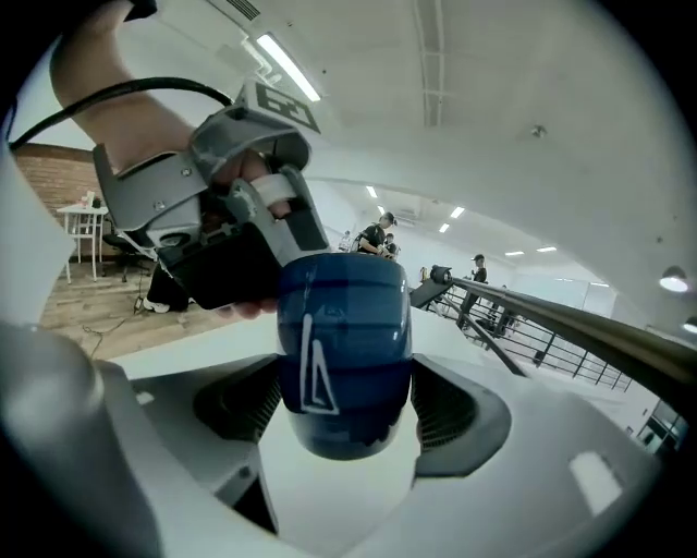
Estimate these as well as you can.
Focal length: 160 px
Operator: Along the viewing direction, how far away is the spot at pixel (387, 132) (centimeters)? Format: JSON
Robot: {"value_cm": 228.2}
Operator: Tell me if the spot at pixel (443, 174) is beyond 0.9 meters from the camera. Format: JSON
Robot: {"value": true}
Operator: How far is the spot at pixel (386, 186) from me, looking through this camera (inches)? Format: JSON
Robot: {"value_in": 98.1}
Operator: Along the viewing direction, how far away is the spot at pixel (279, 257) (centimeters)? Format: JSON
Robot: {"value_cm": 8.5}
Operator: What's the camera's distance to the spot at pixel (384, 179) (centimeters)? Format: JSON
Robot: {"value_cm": 243.4}
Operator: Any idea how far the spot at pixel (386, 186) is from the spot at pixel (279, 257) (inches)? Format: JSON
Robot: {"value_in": 114.2}
